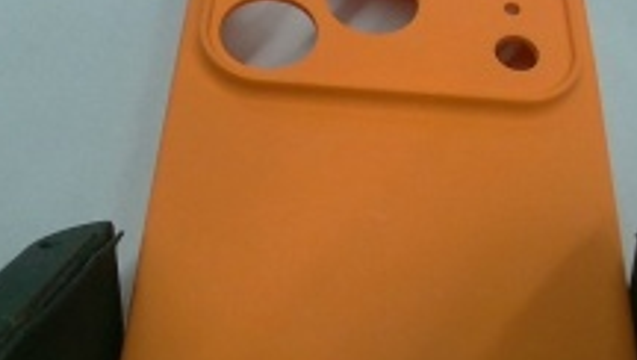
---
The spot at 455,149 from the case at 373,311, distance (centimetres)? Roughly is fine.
3 cm
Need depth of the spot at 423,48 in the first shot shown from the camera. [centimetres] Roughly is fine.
10 cm
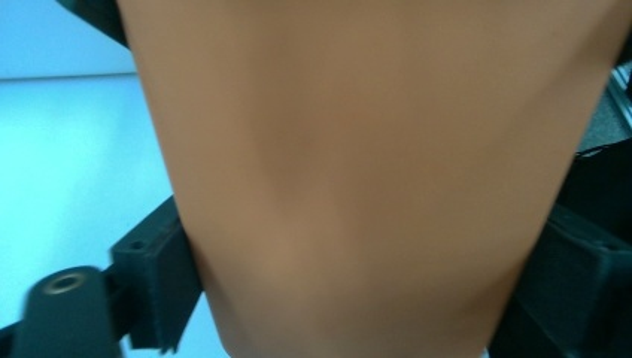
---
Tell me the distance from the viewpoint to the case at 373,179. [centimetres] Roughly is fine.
6 cm
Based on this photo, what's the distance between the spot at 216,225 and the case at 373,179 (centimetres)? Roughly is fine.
3 cm
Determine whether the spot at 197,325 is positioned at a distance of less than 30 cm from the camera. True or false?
True
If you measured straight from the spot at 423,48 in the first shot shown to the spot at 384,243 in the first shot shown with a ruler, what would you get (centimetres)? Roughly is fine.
3 cm
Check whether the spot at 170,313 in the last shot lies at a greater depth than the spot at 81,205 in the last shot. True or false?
False
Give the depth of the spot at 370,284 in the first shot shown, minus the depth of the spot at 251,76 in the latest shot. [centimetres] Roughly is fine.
4 cm
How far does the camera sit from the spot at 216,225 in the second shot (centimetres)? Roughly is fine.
6 cm
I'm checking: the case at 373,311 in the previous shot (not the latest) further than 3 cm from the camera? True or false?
True
